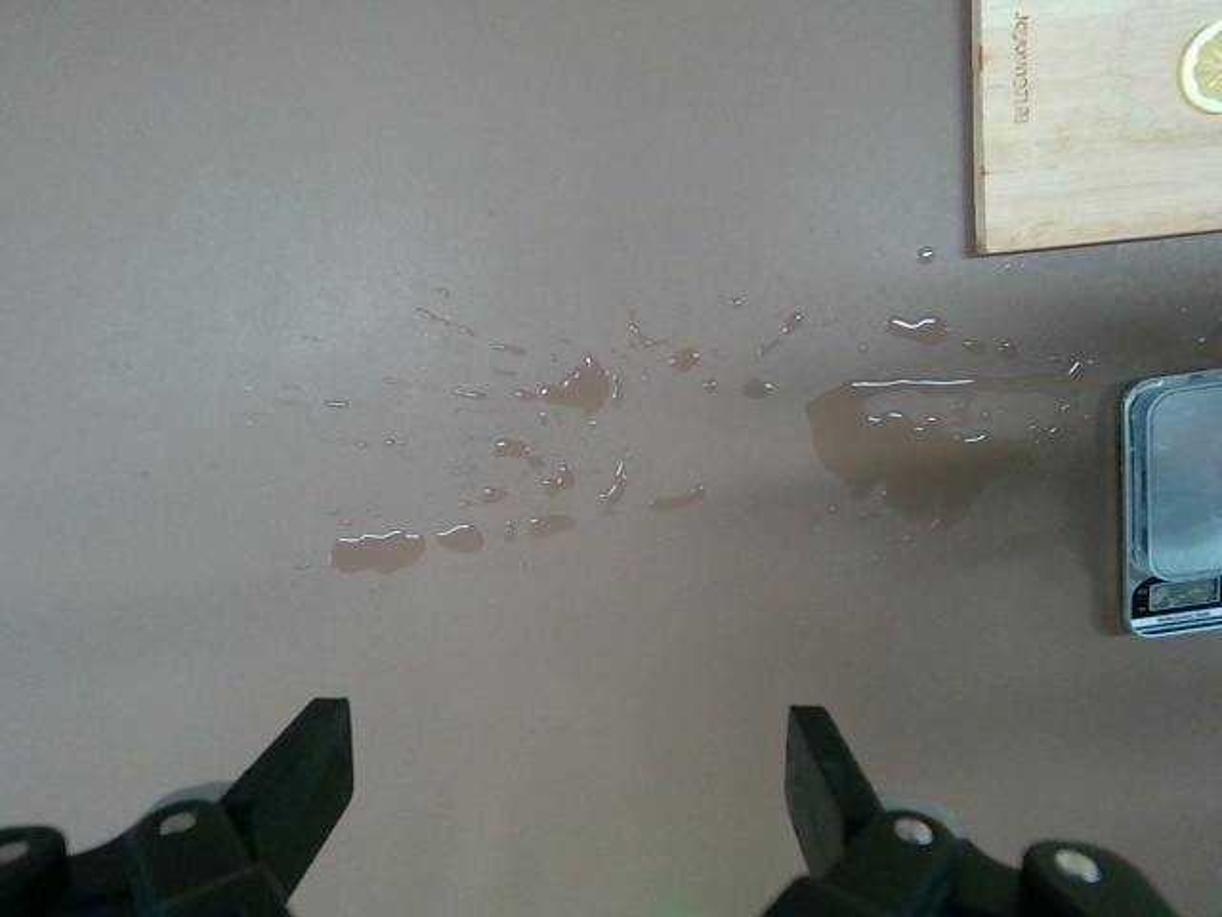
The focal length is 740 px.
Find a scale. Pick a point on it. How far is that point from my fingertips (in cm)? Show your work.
Where the fingertips would meet: at (570, 746), depth ≈ 16.4 cm
Scale: at (1173, 411), depth ≈ 52.0 cm
Ahead = object depth - fingertip depth = 52.0 - 16.4 = 35.6 cm
Right of the fingertips ≈ 40.5 cm
Down from the fingertips ≈ -10.1 cm
Straight-line distance = sqrt(ahead^2 + right^2 + down^2) = sqrt(35.6^2 + 40.5^2 + (-10.1)^2) = 54.9 cm
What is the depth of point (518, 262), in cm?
52.7
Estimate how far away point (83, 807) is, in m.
0.596
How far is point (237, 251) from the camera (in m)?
0.520
